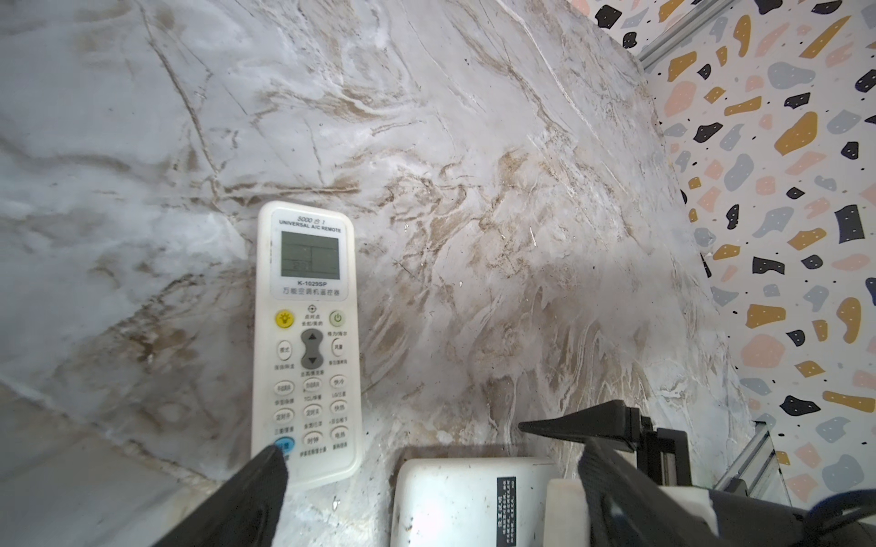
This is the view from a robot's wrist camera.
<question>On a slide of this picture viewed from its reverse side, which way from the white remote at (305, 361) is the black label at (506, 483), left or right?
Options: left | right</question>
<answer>left</answer>
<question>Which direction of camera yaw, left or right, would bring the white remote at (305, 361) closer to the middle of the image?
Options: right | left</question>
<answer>left</answer>
